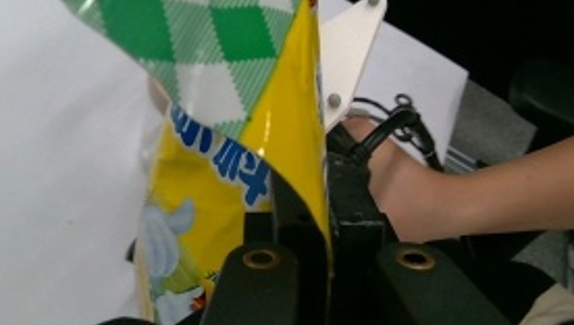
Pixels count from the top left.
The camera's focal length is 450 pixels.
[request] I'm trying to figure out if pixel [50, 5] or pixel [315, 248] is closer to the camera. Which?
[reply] pixel [315, 248]
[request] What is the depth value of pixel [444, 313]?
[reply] 63 mm
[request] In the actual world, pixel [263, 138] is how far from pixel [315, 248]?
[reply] 22 mm
